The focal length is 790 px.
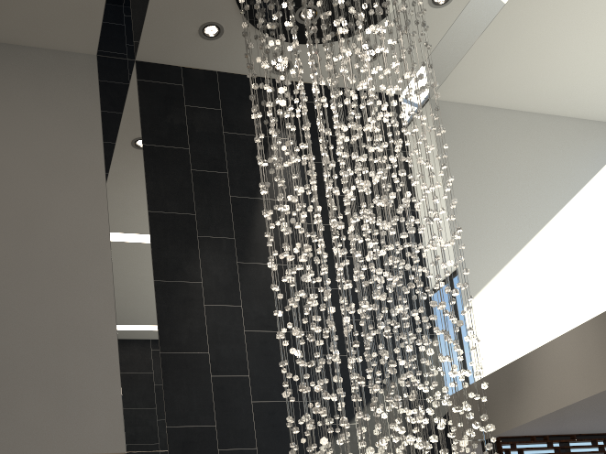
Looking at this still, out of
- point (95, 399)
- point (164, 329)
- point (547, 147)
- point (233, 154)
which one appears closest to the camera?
point (95, 399)

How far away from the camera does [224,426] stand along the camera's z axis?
558cm

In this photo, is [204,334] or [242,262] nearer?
[204,334]

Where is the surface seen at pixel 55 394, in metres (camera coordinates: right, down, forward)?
(-1.69, 1.10, 5.27)

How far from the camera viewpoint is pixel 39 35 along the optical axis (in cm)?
640

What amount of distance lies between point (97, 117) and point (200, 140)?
795 mm

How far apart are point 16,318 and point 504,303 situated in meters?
4.04

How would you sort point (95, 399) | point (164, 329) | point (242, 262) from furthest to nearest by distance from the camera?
point (242, 262) > point (164, 329) > point (95, 399)

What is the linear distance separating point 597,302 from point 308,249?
361 cm

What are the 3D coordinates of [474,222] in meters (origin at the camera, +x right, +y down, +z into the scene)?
(1.50, -0.02, 7.29)

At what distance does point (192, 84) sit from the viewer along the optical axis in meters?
6.87

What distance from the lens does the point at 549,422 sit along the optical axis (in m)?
5.95

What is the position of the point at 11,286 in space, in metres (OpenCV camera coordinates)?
(-2.02, 0.39, 5.53)

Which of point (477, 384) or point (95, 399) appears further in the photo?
point (477, 384)

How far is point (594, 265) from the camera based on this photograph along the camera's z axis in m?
7.58

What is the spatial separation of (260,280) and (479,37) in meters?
2.67

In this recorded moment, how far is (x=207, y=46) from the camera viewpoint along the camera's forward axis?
6751mm

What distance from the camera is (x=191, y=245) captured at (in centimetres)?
618

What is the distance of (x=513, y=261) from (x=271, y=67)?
2.66m

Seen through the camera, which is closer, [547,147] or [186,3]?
[186,3]

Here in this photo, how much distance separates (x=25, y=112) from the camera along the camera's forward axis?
244 inches

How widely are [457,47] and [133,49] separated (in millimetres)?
2599

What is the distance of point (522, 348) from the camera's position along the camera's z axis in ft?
22.5
